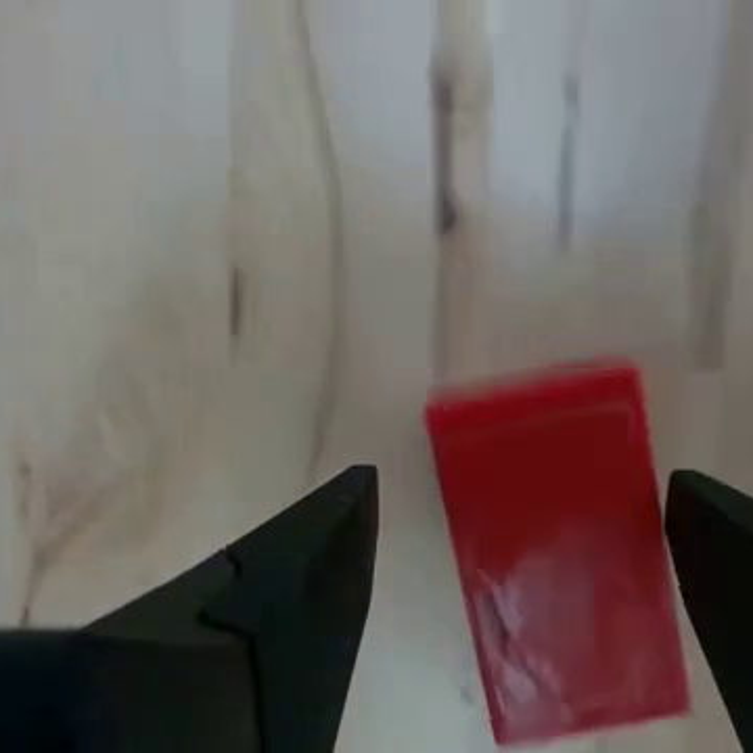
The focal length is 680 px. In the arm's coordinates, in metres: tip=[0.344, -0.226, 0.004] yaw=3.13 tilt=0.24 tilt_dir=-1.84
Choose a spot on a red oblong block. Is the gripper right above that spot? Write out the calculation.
Red oblong block: pixel (557, 540)
Spot straight below the gripper: (526, 495)
Gap right in the image ~ 0.005 m
Gap up in the image ~ -0.007 m
Image right, in the arm's axes = (cos(yaw), sin(yaw)) = (cos(3.13), sin(3.13)) = (-1.000, 0.012)
Image up, in the arm's axes = (-sin(yaw), cos(yaw)) = (-0.012, -1.000)
Move = gap right * image right + gap up * image up = 0.005 * (-1.000, 0.012) + (-0.007) * (-0.012, -1.000) = (-0.005, 0.007) m
Goal = tip + move = (0.344, -0.226) + (-0.005, 0.007) = (0.339, -0.219) m
Length of the move = sqrt((-0.005)**2 + 0.007**2) = 0.009 m
Lined up (within 0.02 m)? 0.009 < 0.02, so yes
